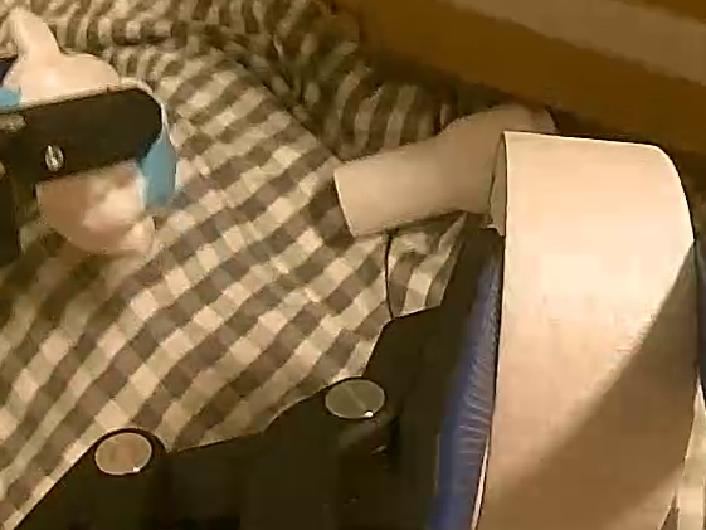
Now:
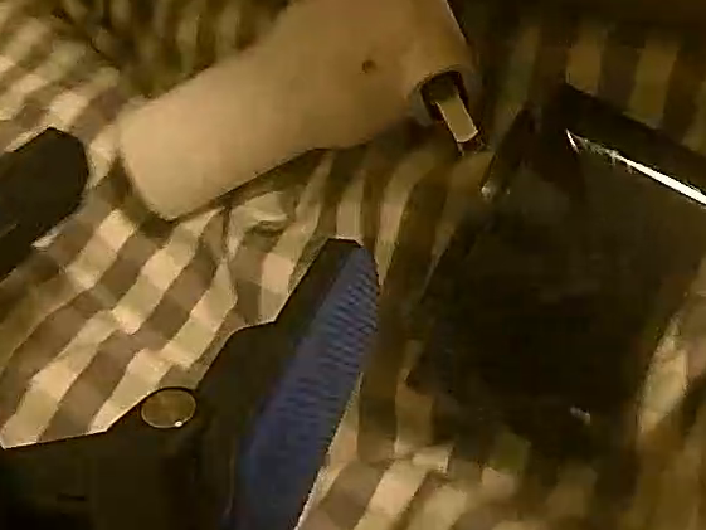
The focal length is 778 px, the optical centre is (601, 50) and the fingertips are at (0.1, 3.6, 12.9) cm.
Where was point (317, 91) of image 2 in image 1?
[465, 177]
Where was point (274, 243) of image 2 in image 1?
[420, 264]
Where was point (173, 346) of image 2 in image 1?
[340, 318]
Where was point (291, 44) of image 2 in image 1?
[452, 146]
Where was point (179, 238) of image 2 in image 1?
[355, 251]
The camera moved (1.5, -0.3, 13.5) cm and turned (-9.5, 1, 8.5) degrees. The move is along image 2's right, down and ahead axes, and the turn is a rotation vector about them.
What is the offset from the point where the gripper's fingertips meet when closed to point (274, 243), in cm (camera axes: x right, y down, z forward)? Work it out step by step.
Same point in image 1: (420, 264)
Lens distortion: too large to triangulate
Depth ≈ 19.2 cm
Right of the camera ≈ -8.8 cm
Down from the camera ≈ 5.2 cm
Offset = (right, down, depth) − fingertips = (-8.8, 5.2, 19.2) − (0.1, 3.6, 12.9) = (-8.9, 1.6, 6.3) cm
Between the fingers? no
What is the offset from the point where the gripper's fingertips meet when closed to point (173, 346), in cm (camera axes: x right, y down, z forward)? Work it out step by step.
Same point in image 1: (340, 318)
Lens distortion: too large to triangulate
Depth ≈ 17.6 cm
Right of the camera ≈ -11.6 cm
Down from the camera ≈ 8.0 cm
Offset = (right, down, depth) − fingertips = (-11.6, 8.0, 17.6) − (0.1, 3.6, 12.9) = (-11.7, 4.4, 4.7) cm
Between the fingers? no
